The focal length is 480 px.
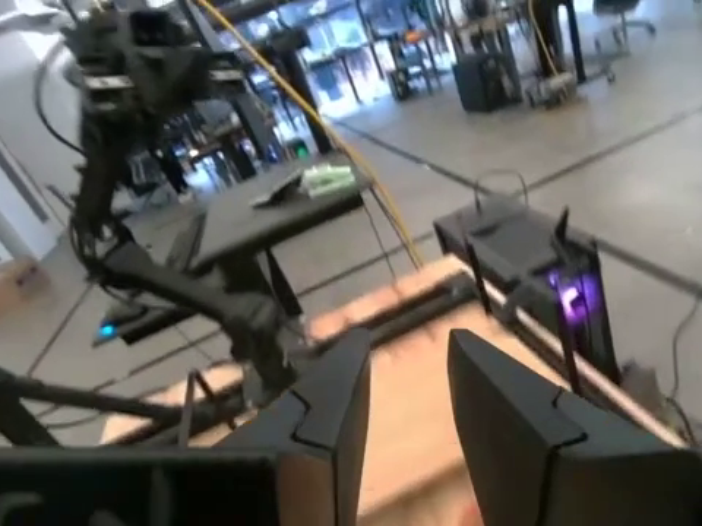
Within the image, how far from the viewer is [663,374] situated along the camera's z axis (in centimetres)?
158.8

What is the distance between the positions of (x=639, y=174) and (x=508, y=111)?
2.460 metres

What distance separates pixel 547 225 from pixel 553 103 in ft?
13.490

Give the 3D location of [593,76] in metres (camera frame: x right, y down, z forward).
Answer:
(2.593, -1.994, 4.947)

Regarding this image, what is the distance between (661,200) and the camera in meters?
2.514

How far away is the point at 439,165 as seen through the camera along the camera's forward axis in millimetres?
4385

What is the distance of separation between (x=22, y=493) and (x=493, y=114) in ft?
18.249

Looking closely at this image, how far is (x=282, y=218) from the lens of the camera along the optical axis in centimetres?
116.0

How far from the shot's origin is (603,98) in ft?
14.117

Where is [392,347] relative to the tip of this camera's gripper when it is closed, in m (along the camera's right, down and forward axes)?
(0.057, 0.124, 0.697)

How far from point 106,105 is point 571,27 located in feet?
17.456

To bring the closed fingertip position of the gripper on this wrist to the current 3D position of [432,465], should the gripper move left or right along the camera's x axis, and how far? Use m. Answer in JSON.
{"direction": "right", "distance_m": 0.075}

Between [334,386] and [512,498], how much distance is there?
0.106 ft

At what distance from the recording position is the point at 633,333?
5.895 feet

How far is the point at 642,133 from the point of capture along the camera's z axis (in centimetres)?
335.6

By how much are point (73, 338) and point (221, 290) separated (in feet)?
11.819

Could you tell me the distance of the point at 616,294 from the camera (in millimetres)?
2031

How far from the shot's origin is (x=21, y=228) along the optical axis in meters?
5.394

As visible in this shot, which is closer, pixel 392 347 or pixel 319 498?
pixel 319 498

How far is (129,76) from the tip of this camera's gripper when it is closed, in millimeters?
500

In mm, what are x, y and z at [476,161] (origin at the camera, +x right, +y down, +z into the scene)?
(1104, -892, 4133)

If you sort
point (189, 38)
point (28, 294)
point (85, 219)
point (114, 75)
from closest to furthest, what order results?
point (114, 75), point (189, 38), point (85, 219), point (28, 294)

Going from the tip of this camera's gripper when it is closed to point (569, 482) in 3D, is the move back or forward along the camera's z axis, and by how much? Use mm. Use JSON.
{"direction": "back", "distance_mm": 53}

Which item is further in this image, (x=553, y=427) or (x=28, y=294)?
(x=28, y=294)

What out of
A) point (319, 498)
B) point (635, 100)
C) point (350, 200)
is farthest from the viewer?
point (635, 100)

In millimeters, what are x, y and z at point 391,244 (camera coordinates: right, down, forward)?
(276, -122, 3195)

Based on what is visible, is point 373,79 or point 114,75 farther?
point 373,79
